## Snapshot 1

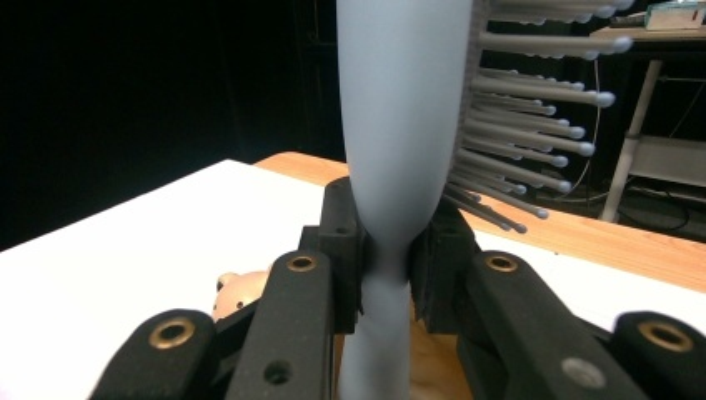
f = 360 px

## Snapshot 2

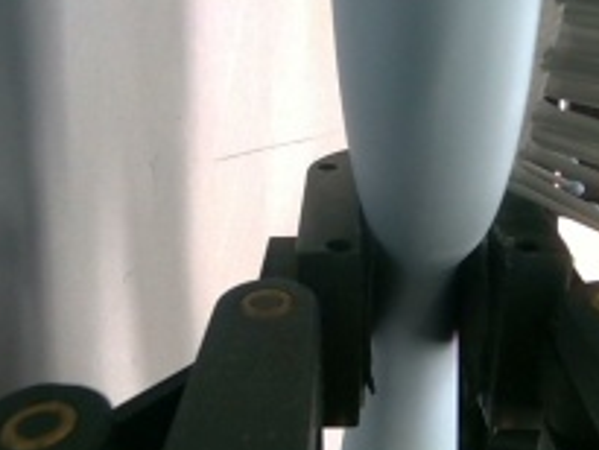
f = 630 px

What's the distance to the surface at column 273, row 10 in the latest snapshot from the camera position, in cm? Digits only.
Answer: 18.5
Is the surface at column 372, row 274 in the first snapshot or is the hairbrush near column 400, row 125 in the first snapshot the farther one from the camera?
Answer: surface at column 372, row 274 in the first snapshot
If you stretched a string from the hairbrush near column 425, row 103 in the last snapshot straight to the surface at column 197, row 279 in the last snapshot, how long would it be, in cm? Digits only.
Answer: 9.5
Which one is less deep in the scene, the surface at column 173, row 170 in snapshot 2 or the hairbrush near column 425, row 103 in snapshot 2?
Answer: hairbrush near column 425, row 103 in snapshot 2
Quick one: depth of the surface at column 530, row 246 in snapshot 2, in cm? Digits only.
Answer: 7.7
